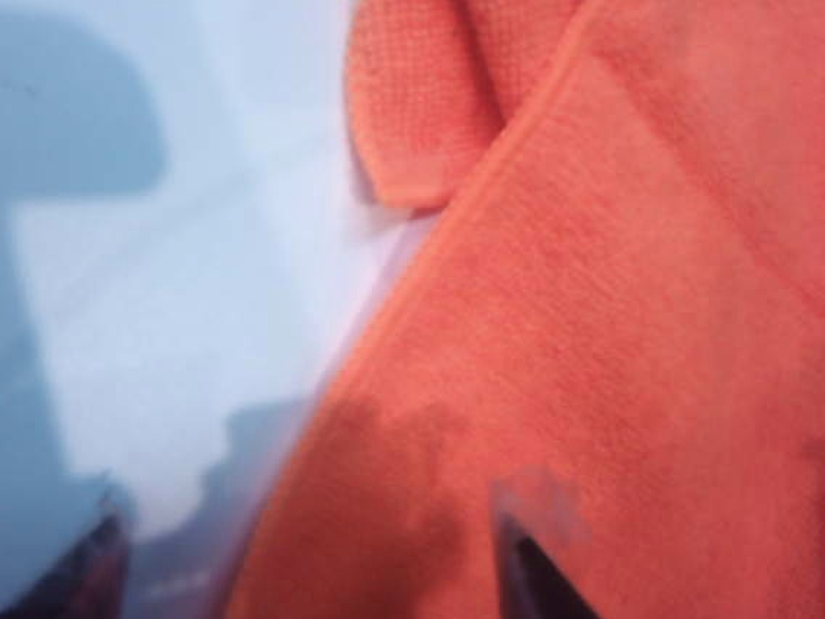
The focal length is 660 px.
**What's the spacing between the jaw tips and the cloth near 597,343?**
7.3 cm

